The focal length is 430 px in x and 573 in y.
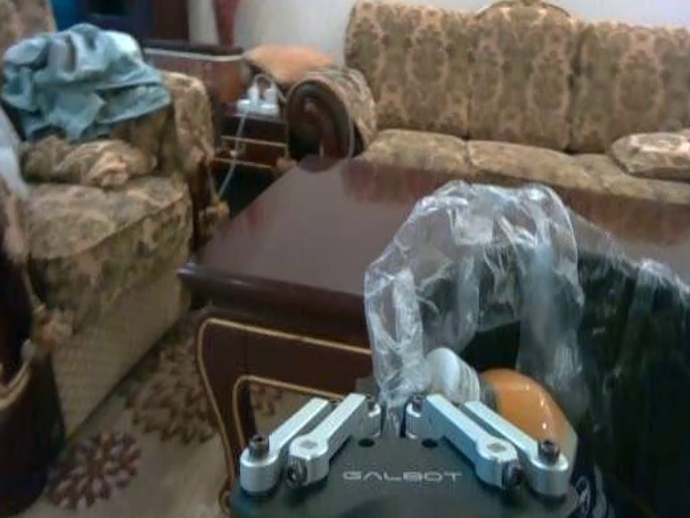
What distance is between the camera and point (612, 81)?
2.119 meters

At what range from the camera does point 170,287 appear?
151.2 centimetres

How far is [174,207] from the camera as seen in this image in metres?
1.375

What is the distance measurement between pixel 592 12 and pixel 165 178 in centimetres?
235.5

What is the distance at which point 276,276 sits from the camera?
84.5 cm

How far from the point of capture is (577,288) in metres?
0.221

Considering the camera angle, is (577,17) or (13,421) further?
(577,17)

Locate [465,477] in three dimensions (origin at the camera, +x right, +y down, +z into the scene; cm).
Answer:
(3.9, 5.3, 13.8)

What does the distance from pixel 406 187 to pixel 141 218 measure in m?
0.774

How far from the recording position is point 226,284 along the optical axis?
0.847 m

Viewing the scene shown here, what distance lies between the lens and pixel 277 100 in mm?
2137

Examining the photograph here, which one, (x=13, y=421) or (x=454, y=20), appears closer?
(x=13, y=421)

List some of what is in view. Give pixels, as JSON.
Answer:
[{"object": "crinkled clear liner", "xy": [467, 271]}]

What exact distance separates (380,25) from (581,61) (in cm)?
107.8

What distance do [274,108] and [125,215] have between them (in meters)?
1.037

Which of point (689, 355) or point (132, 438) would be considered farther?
point (132, 438)

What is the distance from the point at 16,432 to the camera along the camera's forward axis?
99.5 cm

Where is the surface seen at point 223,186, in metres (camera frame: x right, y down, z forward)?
(-0.603, -0.273, 2.169)
